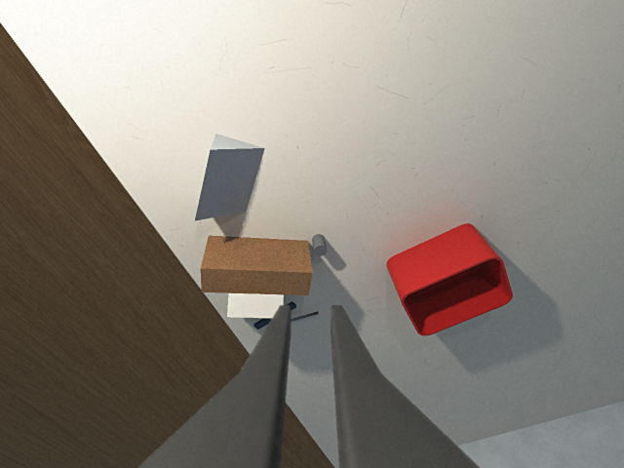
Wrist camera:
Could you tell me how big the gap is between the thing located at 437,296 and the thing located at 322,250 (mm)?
103 mm

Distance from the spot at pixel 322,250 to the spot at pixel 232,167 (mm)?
159 mm

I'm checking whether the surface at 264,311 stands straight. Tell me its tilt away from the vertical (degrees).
48 deg

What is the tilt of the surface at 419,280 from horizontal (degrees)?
90 deg

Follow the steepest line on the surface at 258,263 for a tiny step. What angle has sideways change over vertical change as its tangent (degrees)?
0 deg

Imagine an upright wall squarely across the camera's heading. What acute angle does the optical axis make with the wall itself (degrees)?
34 deg

